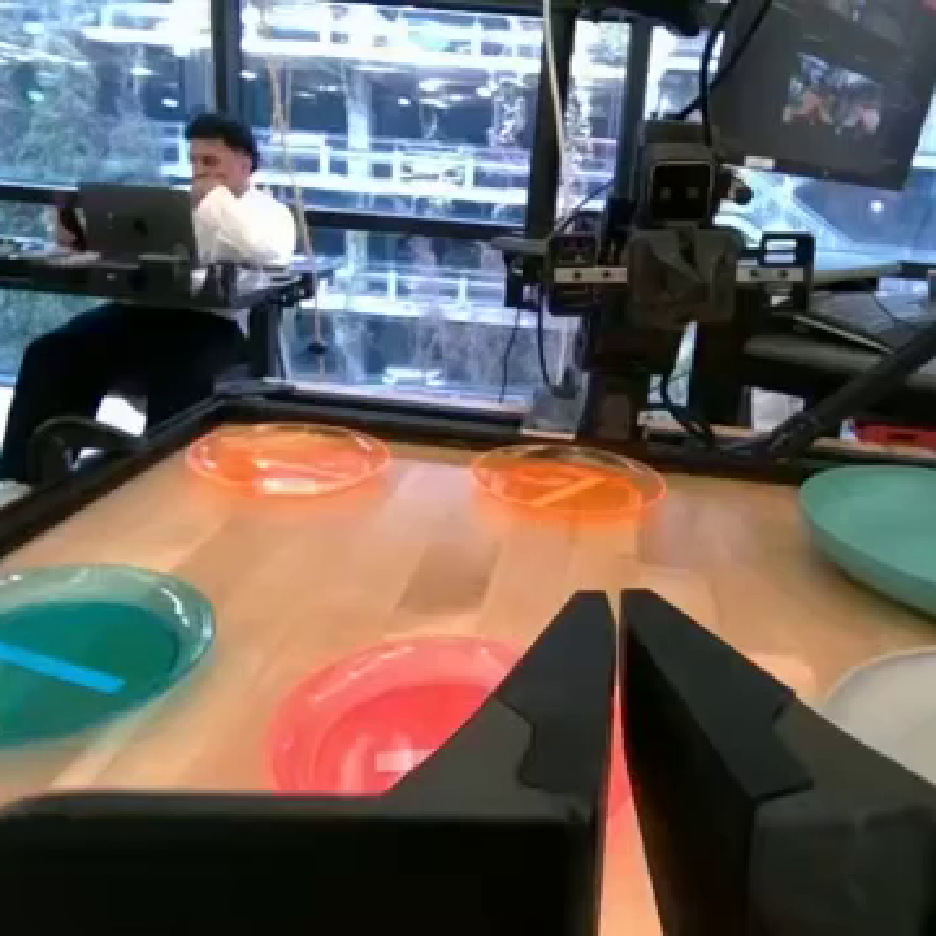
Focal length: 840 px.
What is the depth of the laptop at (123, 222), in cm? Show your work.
Physical span ~ 26.6 cm
Edge pixels: (83, 221), (189, 224)
Span in the image = sqrt((189 - 83)**2 + (224 - 221)**2) = 106 px
Distance from the camera = focal length * physical span / span in the image = 840 * 26.6 / 106 = 210.8 cm
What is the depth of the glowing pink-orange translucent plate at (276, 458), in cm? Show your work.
Physical span ~ 16.2 cm
Edge pixels: (188, 460), (388, 460)
Span in the image = 388 - 188 = 200 px
Distance from the camera = focal length * physical span / span in the image = 840 * 16.2 / 200 = 68.0 cm
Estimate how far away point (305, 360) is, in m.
2.686
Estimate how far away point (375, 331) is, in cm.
300.5
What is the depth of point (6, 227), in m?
2.507
